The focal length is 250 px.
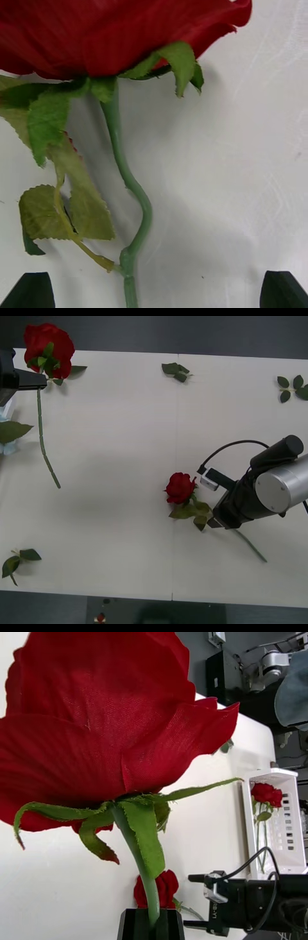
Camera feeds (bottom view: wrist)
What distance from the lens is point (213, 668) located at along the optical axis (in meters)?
2.243

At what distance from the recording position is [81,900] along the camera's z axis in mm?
387

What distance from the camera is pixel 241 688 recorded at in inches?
94.15

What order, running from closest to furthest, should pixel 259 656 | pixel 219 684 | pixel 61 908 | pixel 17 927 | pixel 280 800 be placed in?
pixel 17 927 < pixel 61 908 < pixel 280 800 < pixel 219 684 < pixel 259 656

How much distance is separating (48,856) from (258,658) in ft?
12.124

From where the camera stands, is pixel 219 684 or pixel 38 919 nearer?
pixel 38 919

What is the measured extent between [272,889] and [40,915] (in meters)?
0.385

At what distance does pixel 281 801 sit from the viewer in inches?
37.73

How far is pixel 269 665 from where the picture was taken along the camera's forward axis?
191.1 centimetres

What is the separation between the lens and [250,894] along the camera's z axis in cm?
45.3

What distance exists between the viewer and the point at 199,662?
2.252 meters

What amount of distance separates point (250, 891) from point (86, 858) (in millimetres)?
299

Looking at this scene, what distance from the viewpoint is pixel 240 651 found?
291.7 centimetres

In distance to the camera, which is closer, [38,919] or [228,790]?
[38,919]

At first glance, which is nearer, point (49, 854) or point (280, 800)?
point (49, 854)

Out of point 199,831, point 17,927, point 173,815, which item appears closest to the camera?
point 17,927

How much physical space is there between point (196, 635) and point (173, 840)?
7.482 feet

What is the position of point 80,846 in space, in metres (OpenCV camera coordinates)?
(-0.116, 0.097, 0.398)

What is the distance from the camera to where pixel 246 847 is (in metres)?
0.820

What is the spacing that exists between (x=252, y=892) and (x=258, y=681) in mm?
2080

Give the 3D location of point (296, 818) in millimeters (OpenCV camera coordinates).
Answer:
(530, 120, 928)

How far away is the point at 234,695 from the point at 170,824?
6.776 feet

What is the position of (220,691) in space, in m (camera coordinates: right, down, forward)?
(0.576, -0.815, 2.173)
